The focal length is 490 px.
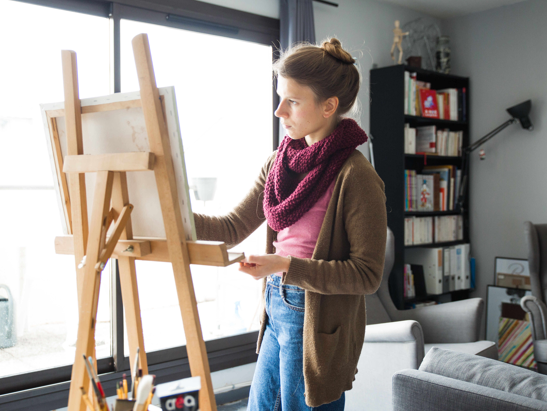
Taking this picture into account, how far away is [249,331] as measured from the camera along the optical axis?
2952 mm

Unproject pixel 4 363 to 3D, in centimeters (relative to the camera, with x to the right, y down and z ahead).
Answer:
(-122, 72, 226)

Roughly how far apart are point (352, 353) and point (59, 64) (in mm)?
2032

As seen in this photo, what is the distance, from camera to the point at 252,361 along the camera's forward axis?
286cm

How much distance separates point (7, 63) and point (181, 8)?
87cm

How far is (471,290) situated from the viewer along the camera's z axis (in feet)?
12.9

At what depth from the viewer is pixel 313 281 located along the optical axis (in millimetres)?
1068

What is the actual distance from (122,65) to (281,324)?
1.75 metres

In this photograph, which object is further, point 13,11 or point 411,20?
point 411,20

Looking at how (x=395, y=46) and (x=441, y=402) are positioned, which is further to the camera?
(x=395, y=46)

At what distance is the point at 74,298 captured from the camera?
252cm

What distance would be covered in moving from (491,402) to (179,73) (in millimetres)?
2262

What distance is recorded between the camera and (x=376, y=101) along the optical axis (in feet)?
11.2

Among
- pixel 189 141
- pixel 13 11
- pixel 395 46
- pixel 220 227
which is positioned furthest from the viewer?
pixel 395 46

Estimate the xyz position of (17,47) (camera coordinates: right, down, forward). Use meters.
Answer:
(-1.17, -0.72, 2.27)

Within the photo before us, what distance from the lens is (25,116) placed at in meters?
2.31

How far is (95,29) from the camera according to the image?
243 centimetres

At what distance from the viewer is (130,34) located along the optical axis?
2.50 metres

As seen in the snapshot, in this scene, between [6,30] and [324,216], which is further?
[6,30]

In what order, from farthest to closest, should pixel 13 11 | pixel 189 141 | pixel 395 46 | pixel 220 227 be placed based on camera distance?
pixel 395 46 > pixel 189 141 > pixel 13 11 > pixel 220 227

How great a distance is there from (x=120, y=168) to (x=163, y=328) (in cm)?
192

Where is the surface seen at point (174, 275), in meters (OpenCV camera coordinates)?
(-0.20, 0.14, 1.01)

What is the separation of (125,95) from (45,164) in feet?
5.13
